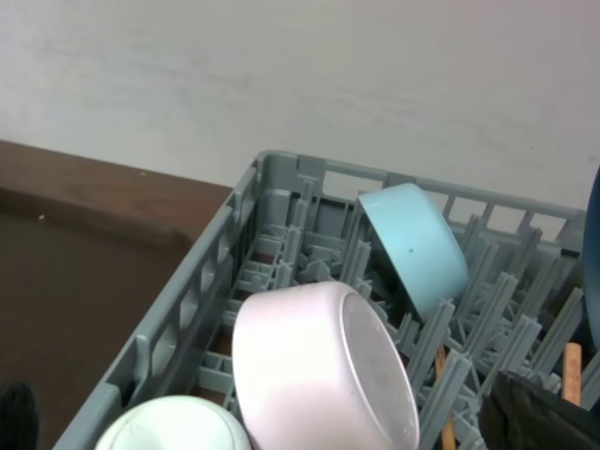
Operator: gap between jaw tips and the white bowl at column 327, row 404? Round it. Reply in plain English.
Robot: Distance from the fingertips to the white bowl at column 327, row 404: 0.10 m.
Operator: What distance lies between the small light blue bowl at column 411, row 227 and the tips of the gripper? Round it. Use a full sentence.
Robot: The straight-line distance between the gripper tips and the small light blue bowl at column 411, row 227 is 0.27 m.
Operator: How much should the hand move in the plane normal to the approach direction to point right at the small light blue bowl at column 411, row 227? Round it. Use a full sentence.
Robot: To center the small light blue bowl at column 411, row 227 on the tool axis, the gripper moves 0.11 m to the right and 0.05 m down.
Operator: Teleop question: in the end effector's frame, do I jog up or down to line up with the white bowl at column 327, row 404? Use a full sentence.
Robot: In the gripper frame, pointing straight at the white bowl at column 327, row 404 requires the gripper to move down.
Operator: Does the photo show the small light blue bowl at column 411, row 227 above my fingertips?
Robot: Yes.
